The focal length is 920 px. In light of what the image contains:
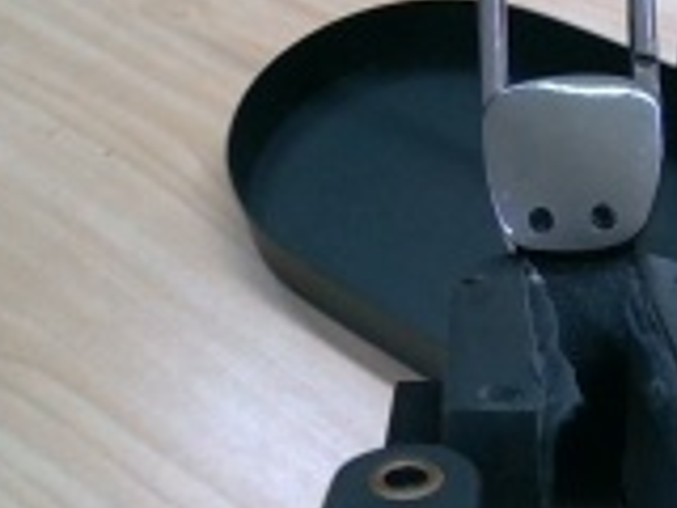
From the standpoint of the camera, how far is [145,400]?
32.2cm

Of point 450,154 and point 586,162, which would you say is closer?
point 586,162

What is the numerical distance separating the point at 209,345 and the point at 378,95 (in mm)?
137

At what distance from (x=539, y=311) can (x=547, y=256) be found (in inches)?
0.74

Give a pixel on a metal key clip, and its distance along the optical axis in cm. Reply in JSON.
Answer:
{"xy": [569, 124], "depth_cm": 11.0}

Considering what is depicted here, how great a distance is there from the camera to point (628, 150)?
10.9 centimetres

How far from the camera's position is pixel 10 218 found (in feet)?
1.276

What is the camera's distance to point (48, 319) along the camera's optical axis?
352 mm

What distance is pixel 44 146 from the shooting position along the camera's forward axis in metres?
0.415

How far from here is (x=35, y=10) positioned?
0.483 m

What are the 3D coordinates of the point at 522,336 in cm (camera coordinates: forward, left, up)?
(8.8, -1.8, -0.8)

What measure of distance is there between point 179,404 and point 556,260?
223 mm

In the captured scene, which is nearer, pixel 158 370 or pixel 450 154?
pixel 158 370

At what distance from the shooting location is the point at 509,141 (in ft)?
0.368

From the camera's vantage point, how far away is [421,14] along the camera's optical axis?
0.396 metres

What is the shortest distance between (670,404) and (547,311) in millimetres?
28

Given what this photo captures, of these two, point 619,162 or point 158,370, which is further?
point 158,370

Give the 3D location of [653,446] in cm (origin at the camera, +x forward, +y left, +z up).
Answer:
(8.0, -2.9, -1.8)
